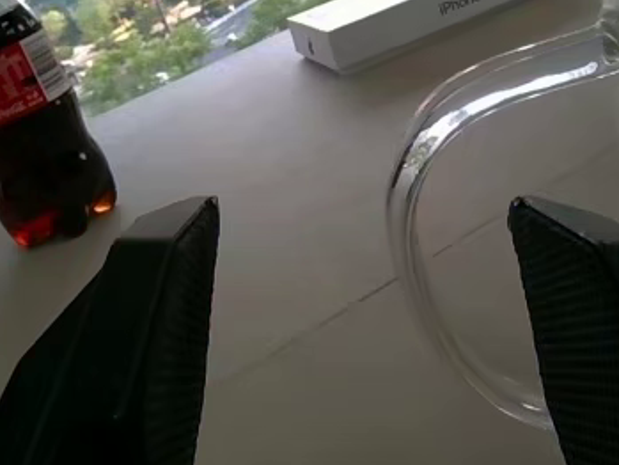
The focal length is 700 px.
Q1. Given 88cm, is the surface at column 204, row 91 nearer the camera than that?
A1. yes

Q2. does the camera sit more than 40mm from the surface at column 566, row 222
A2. yes

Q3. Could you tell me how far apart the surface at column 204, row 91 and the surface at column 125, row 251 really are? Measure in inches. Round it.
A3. 20in

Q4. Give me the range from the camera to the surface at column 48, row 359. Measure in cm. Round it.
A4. 7cm

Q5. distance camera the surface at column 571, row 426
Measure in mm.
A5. 85mm

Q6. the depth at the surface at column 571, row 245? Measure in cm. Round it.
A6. 8cm

